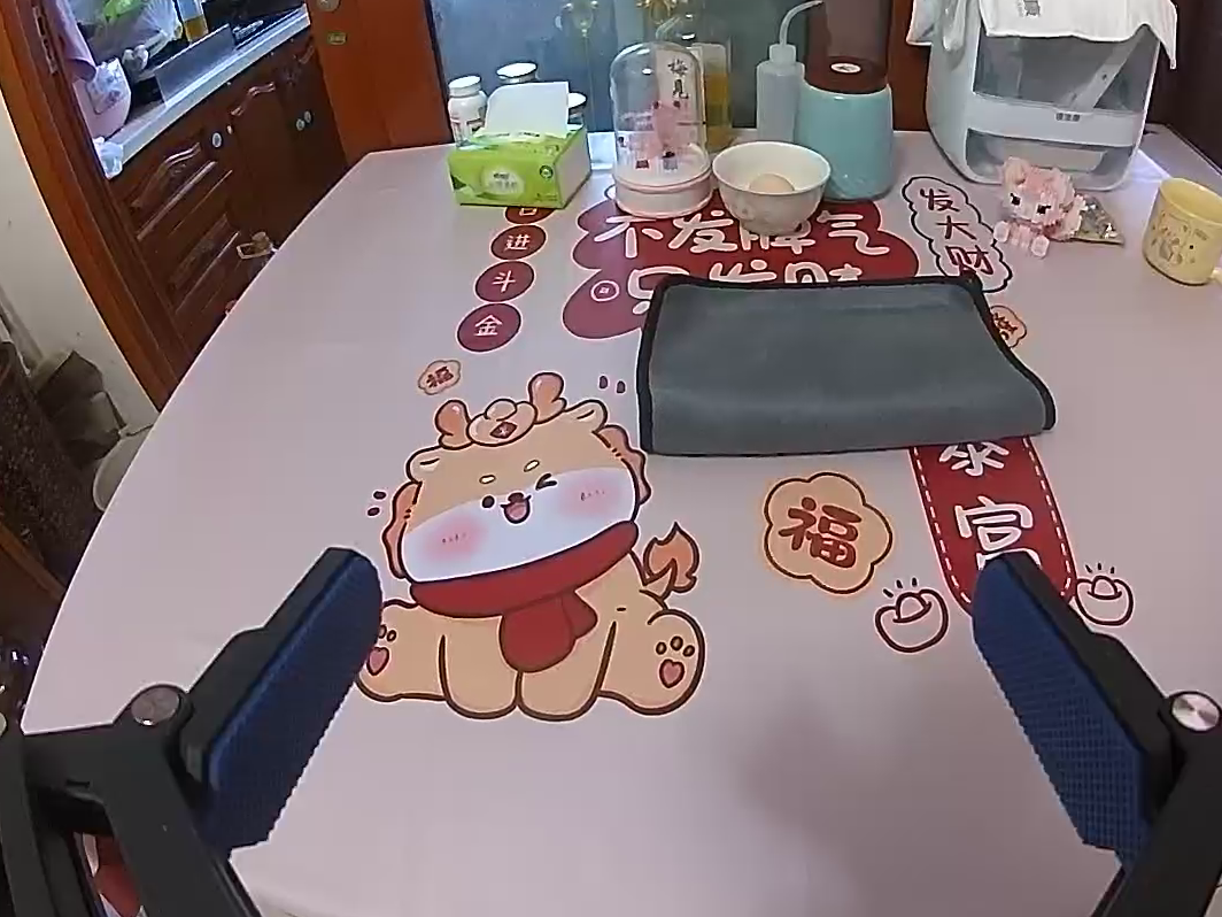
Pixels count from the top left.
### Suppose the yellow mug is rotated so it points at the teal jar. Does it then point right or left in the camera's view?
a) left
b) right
a)

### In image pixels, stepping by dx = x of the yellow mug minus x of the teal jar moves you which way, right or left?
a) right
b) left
a)

